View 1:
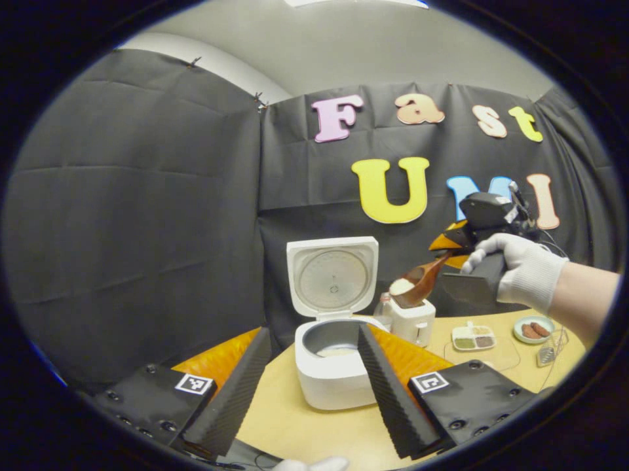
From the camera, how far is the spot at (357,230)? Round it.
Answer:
94 centimeters
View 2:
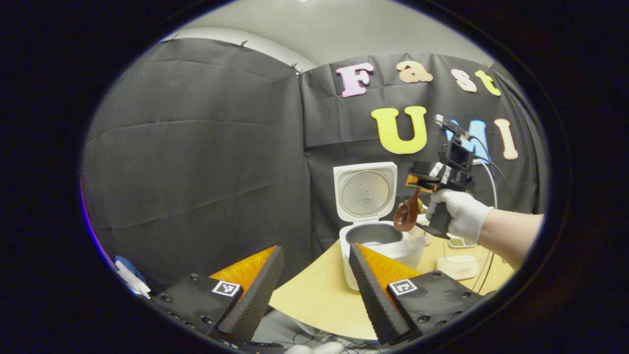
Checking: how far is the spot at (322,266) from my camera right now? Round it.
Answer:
56 centimeters
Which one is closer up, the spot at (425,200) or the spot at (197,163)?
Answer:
The spot at (197,163)
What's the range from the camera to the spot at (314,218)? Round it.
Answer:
115 centimeters
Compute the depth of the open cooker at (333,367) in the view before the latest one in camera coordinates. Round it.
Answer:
33 centimeters
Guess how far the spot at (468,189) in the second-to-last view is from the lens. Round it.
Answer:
73 centimeters
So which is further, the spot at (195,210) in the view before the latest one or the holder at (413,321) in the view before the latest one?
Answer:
The spot at (195,210) in the view before the latest one
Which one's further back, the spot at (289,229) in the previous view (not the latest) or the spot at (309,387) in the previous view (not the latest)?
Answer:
The spot at (289,229) in the previous view (not the latest)
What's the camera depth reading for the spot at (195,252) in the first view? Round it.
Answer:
75 centimeters
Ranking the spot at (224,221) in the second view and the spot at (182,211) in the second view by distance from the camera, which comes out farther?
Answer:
The spot at (224,221) in the second view
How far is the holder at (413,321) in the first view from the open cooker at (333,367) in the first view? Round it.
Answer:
33 centimeters
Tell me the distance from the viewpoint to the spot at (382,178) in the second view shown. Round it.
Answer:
58 centimeters
